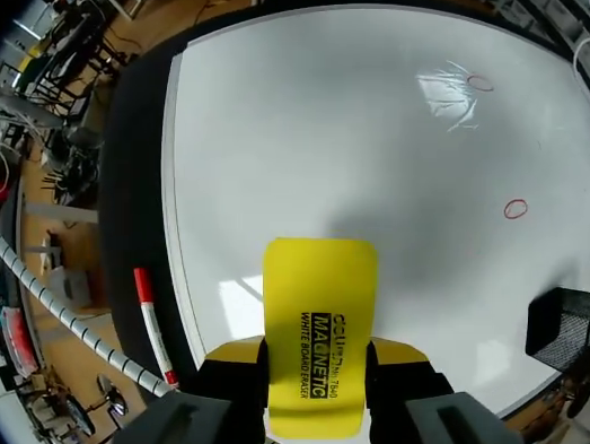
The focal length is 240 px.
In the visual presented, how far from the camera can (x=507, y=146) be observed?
174 mm

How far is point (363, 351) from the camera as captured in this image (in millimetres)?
86

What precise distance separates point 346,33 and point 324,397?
0.335 meters

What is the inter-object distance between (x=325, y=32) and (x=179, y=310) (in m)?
0.347

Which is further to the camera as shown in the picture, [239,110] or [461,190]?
[239,110]

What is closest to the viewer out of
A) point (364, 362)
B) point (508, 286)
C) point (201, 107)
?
point (364, 362)

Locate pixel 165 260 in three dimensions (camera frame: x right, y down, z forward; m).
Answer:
(-0.134, 0.037, 0.216)

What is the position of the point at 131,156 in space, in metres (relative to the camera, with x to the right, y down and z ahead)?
(-0.207, -0.085, 0.240)

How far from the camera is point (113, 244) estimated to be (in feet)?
0.763

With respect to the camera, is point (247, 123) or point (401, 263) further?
point (247, 123)

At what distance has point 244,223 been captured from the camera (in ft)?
0.668

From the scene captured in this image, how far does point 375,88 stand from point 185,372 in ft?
1.168

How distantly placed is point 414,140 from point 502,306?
190 mm

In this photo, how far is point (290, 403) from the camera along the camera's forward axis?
0.277 feet

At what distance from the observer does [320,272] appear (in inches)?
3.58

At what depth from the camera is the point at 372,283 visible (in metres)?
0.090

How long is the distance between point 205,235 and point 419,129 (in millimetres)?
222

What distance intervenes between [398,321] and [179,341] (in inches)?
8.54

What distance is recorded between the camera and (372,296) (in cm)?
8.9

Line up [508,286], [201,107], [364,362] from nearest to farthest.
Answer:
[364,362] → [508,286] → [201,107]

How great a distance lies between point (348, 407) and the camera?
8.2cm

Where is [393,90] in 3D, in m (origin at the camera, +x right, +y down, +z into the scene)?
(0.095, -0.134, 0.199)

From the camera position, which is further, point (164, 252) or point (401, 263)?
point (164, 252)
